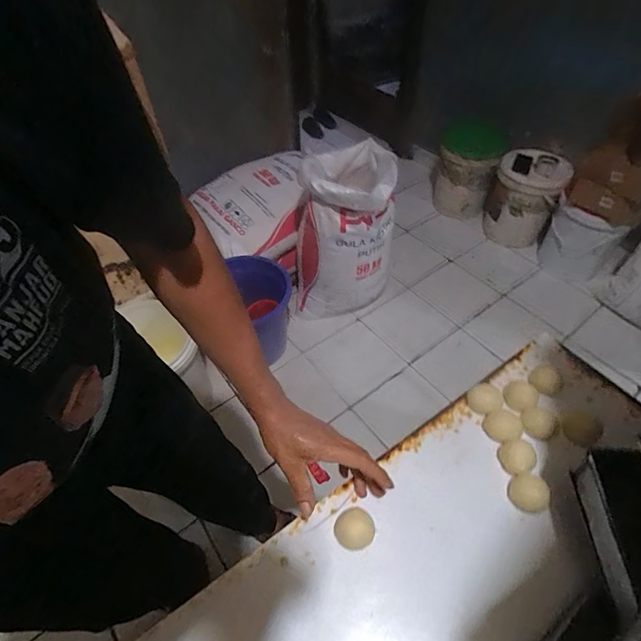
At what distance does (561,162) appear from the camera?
5.729ft

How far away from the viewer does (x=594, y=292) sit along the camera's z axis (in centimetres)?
166.8

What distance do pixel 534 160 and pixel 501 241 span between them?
0.385 m

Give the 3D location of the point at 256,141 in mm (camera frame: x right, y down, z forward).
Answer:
(-288, -801, 1755)

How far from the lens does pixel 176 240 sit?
36.8 cm

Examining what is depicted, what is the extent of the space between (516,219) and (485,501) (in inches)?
67.20

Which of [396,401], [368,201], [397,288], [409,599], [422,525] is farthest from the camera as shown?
[397,288]

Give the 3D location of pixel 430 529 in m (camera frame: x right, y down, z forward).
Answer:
(0.134, 0.254, 0.478)

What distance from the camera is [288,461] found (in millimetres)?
457

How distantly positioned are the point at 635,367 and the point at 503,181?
98.4 centimetres

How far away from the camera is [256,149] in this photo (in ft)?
5.775

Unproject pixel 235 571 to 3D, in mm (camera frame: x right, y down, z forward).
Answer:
(-97, 287, 448)

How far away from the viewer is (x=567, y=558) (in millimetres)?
435

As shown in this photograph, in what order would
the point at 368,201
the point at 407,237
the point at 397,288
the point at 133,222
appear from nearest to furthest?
1. the point at 133,222
2. the point at 368,201
3. the point at 397,288
4. the point at 407,237

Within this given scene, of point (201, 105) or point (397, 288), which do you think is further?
point (397, 288)

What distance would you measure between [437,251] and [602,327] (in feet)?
2.611

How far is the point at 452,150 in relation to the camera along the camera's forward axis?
212.6 centimetres

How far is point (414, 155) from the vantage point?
7.903ft

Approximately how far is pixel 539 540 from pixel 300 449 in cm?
29.9

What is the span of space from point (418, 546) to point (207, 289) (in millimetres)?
387

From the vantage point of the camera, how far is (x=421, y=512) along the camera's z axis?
1.610ft

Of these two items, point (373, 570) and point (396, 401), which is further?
point (396, 401)

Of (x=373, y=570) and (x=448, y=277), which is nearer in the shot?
(x=373, y=570)
